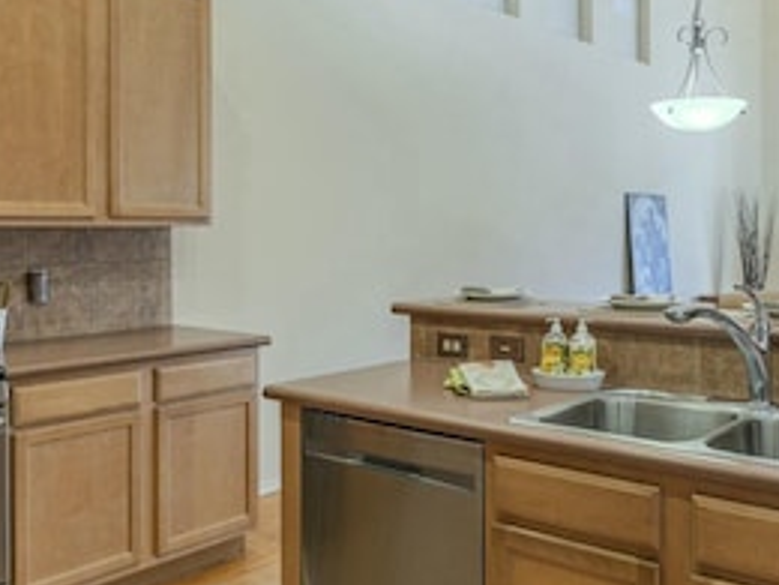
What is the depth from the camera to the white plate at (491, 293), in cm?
309.6
